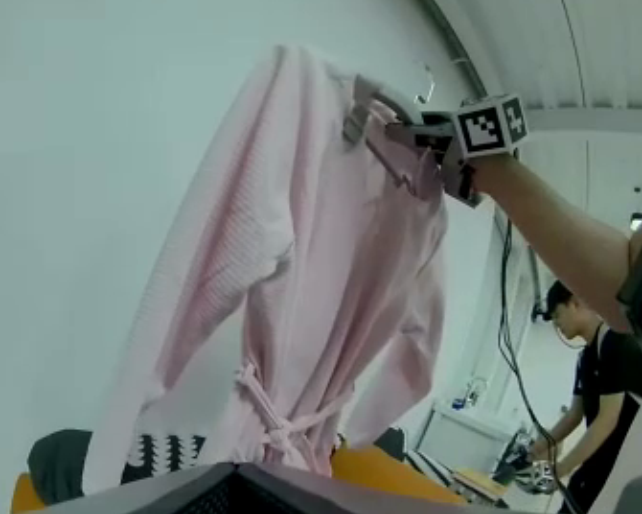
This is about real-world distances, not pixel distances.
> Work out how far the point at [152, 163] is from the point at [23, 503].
approx 687mm
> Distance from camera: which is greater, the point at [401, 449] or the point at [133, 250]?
Farther: the point at [401, 449]
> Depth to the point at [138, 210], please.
Somewhere near 468mm.
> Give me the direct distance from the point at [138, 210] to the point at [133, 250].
Roughly 77mm.
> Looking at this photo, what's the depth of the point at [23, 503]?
Somewhere near 200mm.
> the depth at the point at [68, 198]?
372mm from the camera.
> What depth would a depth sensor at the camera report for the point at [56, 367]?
The depth is 343mm.
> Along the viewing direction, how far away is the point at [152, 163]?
Its depth is about 486mm.
